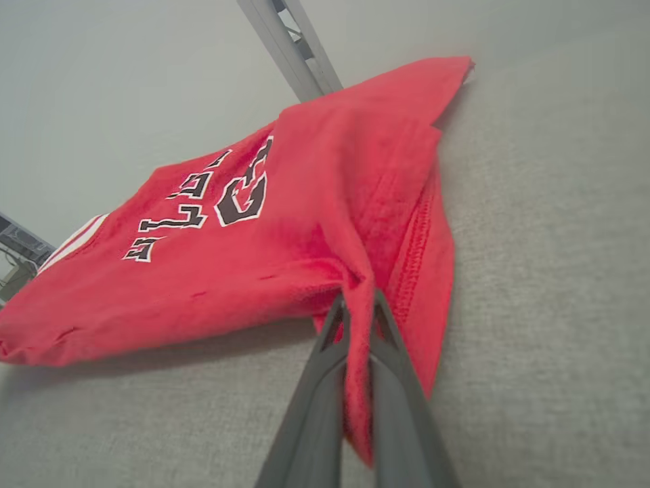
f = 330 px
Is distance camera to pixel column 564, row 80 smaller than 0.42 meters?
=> Yes.
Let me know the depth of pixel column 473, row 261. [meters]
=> 0.121 meters.
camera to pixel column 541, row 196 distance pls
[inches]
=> 5.0 inches.
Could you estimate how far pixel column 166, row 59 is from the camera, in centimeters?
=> 58.9 centimeters.
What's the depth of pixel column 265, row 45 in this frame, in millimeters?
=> 534 millimeters.
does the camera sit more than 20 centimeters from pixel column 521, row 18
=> Yes.
